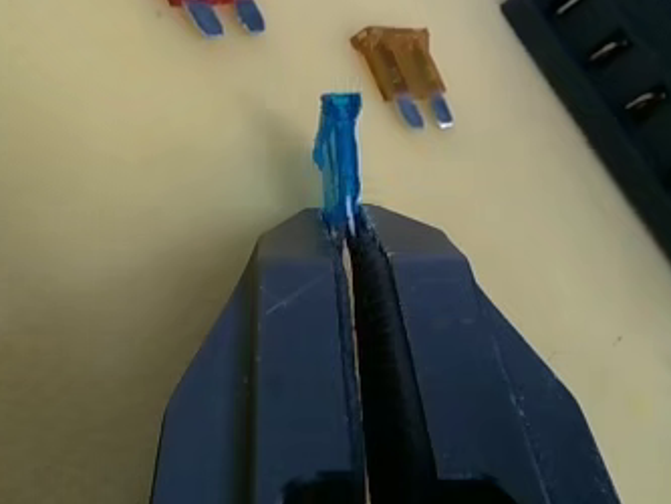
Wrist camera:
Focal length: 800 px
<question>Depth of point (669,73) from the viewer in centimeters? Return JSON.</question>
<answer>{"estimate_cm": 20.7}</answer>
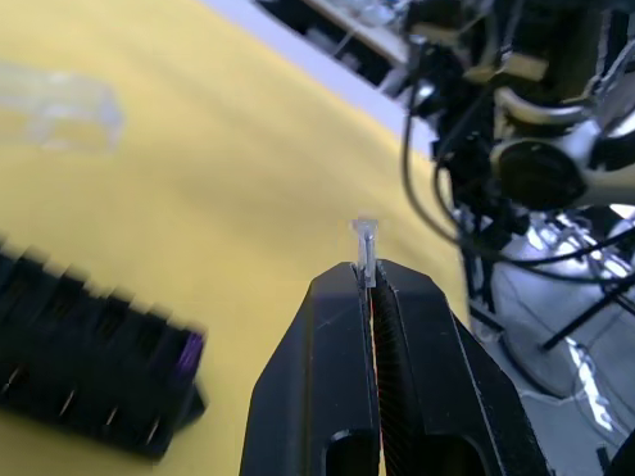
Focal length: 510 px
<question>Depth of point (408,21) from the viewer in centimeters? Return JSON.</question>
<answer>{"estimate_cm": 28.4}</answer>
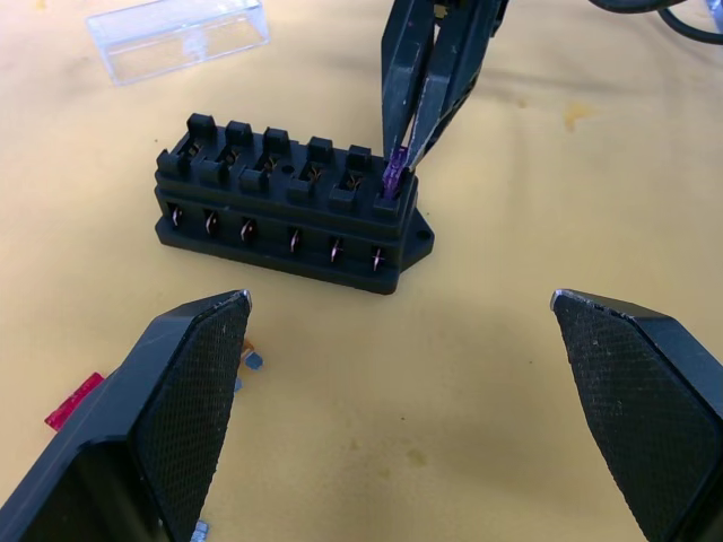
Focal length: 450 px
<question>Depth of point (469,352) from the viewer in centimeters? Return JSON.</question>
<answer>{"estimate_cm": 14.7}</answer>
